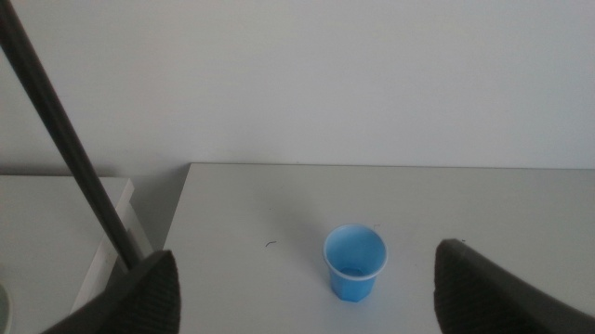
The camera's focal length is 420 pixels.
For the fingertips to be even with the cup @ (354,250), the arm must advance 0.328 meters.
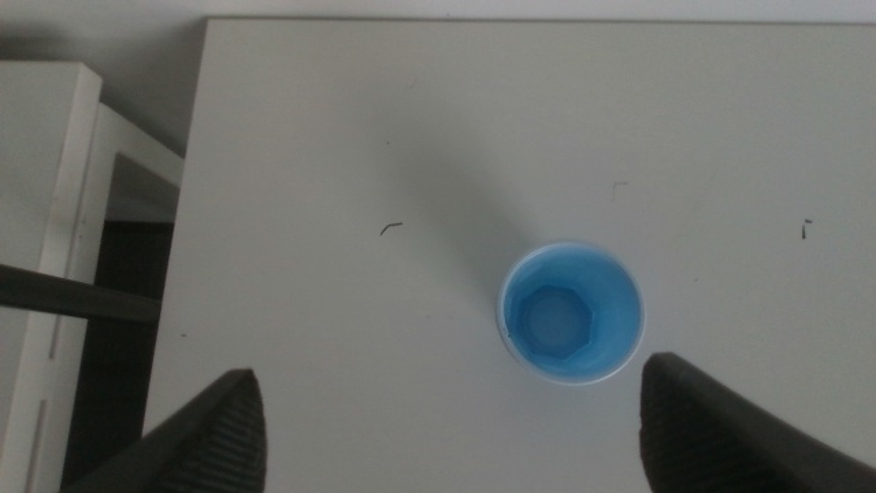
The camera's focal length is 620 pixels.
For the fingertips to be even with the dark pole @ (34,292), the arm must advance 0.160 meters.
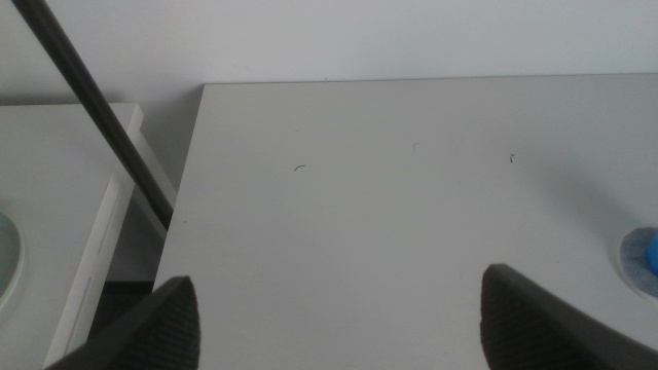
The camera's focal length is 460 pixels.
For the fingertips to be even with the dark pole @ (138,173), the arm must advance 0.337 meters.
